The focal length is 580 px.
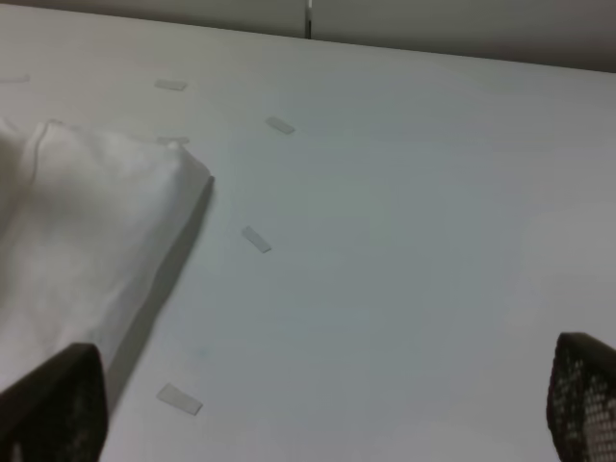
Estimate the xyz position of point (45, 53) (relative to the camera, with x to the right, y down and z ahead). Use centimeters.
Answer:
(-27.4, -19.1, 61.6)

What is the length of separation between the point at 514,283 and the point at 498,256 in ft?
0.087

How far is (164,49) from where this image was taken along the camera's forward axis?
0.628 meters

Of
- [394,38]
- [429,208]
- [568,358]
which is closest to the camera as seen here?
[568,358]

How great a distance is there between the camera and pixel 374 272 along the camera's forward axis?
424mm

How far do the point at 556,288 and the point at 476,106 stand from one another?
0.733 ft

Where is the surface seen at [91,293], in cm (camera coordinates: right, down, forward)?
(-14.6, 4.0, 39.8)

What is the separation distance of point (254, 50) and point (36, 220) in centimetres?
30.4

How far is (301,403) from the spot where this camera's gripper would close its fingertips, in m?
0.240

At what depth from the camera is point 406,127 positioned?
1.787 feet

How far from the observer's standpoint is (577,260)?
0.437 metres

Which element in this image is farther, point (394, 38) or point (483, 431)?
point (394, 38)

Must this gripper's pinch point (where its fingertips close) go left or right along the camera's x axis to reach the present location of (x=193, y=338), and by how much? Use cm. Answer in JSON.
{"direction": "left", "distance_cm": 7.8}

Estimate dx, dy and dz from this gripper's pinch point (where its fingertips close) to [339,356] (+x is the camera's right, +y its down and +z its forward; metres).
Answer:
(0.017, 0.047, 0.252)

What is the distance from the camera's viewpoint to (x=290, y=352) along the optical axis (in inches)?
14.72

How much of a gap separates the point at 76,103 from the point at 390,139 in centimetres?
29.8

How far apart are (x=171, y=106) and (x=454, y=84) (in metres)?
0.285

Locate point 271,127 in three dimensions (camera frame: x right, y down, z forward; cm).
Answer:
(-3.2, -10.0, 54.0)

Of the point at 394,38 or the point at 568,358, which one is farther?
the point at 394,38

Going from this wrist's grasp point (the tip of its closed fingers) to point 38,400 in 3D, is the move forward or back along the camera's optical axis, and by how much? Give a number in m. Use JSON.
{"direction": "back", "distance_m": 0.027}

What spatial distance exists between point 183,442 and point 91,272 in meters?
0.144

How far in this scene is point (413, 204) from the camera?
1.557 feet

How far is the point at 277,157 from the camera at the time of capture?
510mm

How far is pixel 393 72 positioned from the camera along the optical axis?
0.609 meters

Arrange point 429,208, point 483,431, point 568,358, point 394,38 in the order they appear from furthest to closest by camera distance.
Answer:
1. point 394,38
2. point 429,208
3. point 483,431
4. point 568,358

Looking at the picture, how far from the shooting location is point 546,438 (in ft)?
1.124
